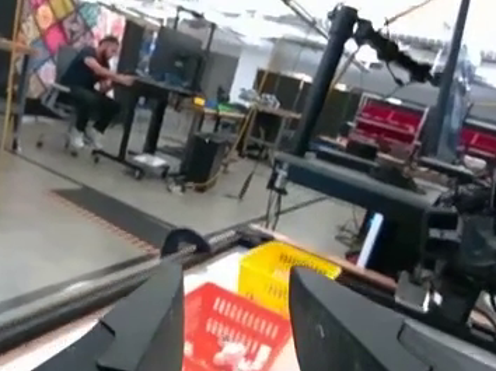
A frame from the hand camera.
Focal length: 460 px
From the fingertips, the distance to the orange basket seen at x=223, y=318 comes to 40.3 centimeters.
